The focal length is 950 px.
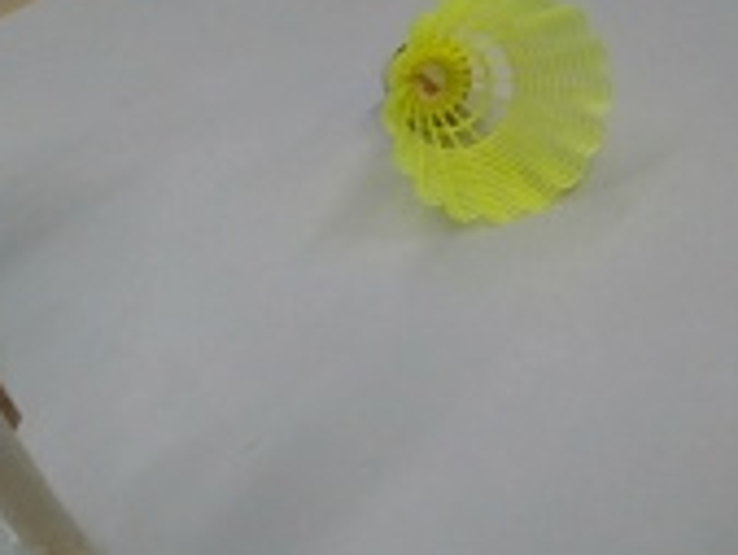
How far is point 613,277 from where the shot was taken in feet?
0.77

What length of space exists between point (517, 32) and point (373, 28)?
0.440 feet

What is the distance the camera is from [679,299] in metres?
0.23

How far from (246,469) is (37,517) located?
43 millimetres

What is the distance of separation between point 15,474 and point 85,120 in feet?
0.66

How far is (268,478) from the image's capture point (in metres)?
0.20

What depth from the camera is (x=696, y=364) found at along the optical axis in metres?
0.21

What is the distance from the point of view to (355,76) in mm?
347

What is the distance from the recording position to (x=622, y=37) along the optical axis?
34.6 cm

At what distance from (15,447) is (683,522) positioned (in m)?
0.12

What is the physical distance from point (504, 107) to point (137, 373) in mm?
124

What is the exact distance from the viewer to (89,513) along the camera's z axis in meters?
0.20

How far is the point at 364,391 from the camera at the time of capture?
0.704 ft

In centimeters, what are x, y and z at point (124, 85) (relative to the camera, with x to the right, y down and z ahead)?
(-9.6, -7.5, 37.0)

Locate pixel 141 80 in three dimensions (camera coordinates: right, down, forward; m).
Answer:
(-0.089, -0.077, 0.370)

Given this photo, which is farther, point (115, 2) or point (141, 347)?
point (115, 2)

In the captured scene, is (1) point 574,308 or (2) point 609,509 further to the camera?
(1) point 574,308

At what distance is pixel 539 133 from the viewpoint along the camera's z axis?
10.50 inches

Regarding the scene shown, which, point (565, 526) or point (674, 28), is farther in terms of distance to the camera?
point (674, 28)

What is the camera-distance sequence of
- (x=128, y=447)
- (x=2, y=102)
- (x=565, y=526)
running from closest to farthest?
(x=565, y=526), (x=128, y=447), (x=2, y=102)

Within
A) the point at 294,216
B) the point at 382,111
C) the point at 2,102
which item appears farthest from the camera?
the point at 2,102

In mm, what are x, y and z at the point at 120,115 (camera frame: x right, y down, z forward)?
(-92, -60, 348)

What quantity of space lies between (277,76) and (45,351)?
6.15 inches
